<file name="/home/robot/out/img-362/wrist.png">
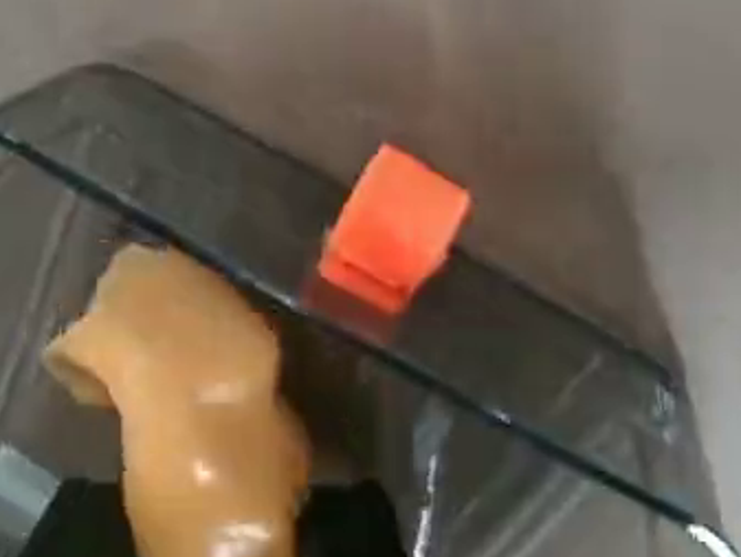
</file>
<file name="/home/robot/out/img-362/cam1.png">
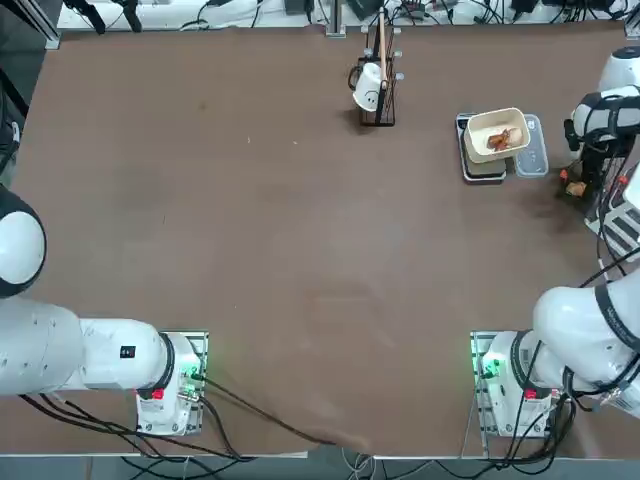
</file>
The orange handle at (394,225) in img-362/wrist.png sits 4 in from the camera.
